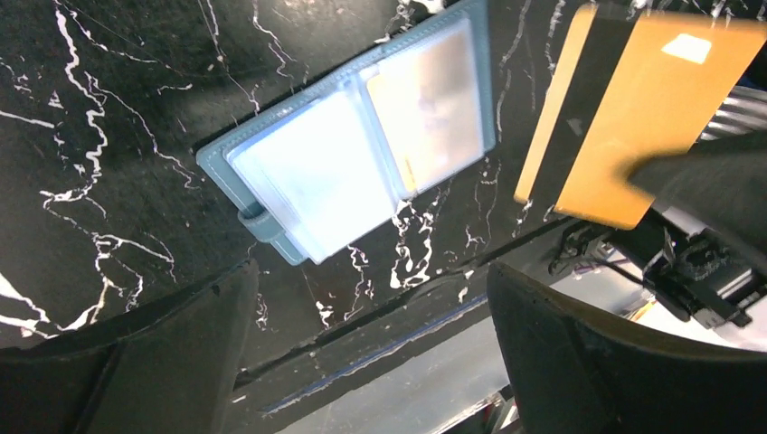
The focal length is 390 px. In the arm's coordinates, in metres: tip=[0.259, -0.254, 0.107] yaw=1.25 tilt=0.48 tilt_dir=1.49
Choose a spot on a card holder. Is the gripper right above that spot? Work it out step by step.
Card holder: at (317, 166)
Where the gripper would land: (304, 164)
Gap right in the picture ≈ 0.006 m
Gap up in the picture ≈ -0.003 m
Picture right, in the arm's axes = (cos(yaw), sin(yaw)) = (cos(1.25), sin(1.25)) = (0.315, 0.949)
Picture up, in the arm's axes = (-sin(yaw), cos(yaw)) = (-0.949, 0.315)
Move = gap right * picture right + gap up * picture up = 0.006 * (0.315, 0.949) + (-0.003) * (-0.949, 0.315) = (0.005, 0.005) m
Goal = tip + move = (0.259, -0.254) + (0.005, 0.005) = (0.264, -0.249) m
Distance to move = sqrt(0.005^2 + 0.005^2) = 0.007 m
Lined up (within 0.02 m)? 0.007 < 0.02, so yes
